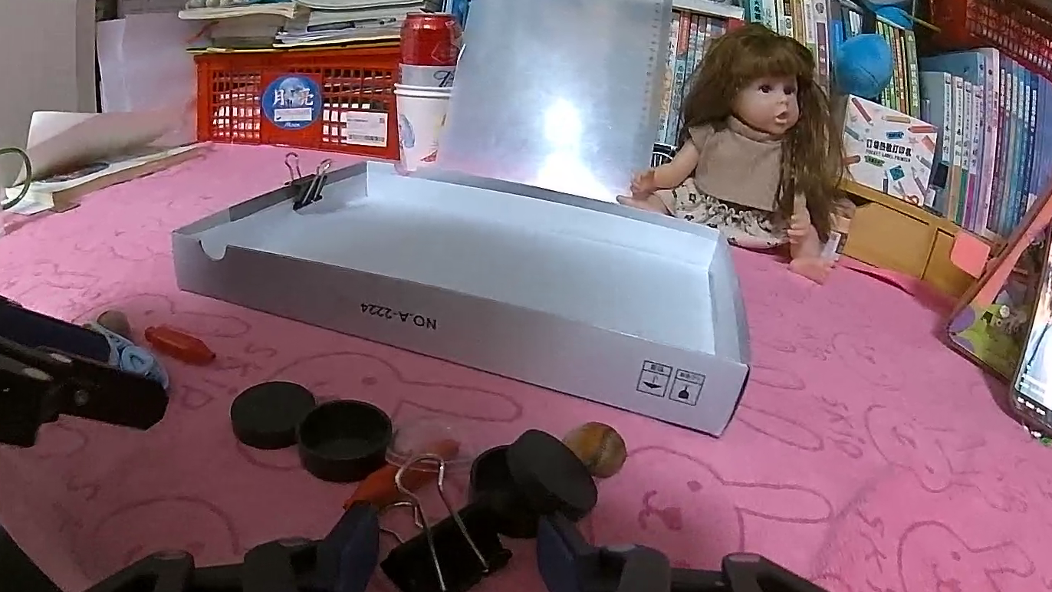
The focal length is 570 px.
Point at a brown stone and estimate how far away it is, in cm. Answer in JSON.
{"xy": [599, 449], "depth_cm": 19.5}
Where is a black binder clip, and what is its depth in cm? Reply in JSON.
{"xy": [445, 568], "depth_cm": 15.7}
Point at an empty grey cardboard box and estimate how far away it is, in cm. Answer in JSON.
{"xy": [465, 346], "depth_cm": 25.2}
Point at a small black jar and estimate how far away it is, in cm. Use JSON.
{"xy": [541, 484], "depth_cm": 17.3}
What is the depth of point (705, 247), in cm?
40.0
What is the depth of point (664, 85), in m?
0.53
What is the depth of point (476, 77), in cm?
56.5
